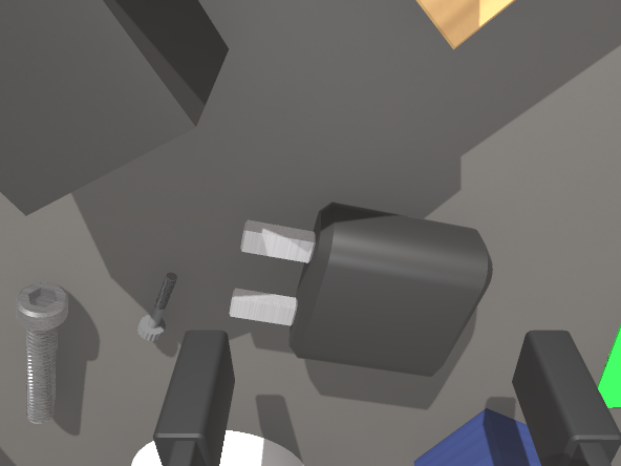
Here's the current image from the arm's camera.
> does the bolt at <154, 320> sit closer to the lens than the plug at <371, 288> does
no
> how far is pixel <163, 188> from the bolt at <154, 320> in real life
Straight line: 4 cm.
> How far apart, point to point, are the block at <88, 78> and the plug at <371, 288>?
approx 7 cm
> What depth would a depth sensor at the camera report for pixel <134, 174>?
The camera is 12 cm from pixel <134, 174>.
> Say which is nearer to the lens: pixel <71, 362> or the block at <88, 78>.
That would be the block at <88, 78>.
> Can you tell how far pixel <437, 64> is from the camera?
It's 11 cm away.
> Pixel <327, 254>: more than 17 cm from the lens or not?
no
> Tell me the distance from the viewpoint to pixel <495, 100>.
Close to 11 cm.
